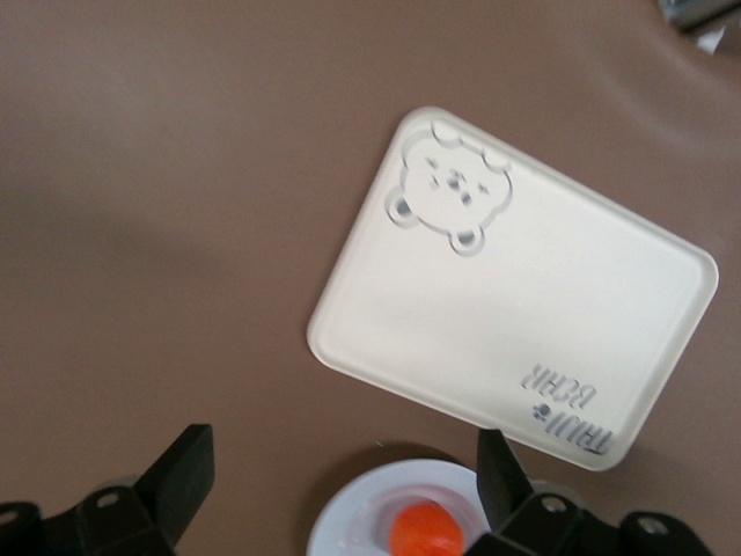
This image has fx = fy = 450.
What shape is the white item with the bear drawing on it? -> It is a rectangle with rounded corners.
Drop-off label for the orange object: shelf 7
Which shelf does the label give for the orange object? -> The label gives shelf 7.
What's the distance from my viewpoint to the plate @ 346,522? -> 46.0 cm.
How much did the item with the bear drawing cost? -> I can't tell its price from the photo.
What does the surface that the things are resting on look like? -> It is a plain, smooth brown surface.
